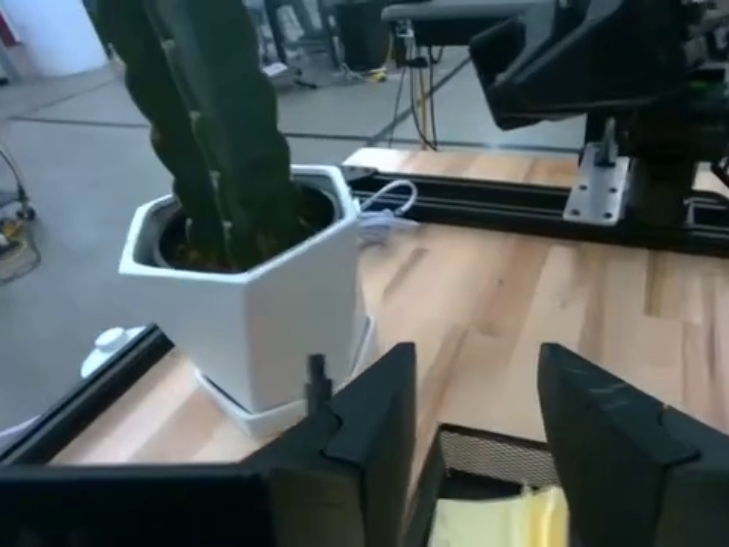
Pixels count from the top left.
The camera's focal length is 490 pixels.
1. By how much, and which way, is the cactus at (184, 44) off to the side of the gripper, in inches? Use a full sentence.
Taken left-right from the claw, the cactus at (184, 44) is located 4.8 in to the left.
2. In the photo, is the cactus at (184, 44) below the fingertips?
No.
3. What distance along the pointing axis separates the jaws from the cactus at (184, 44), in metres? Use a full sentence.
The forward distance from the fingertips along the gripper's pointing direction to the cactus at (184, 44) is 0.141 m.
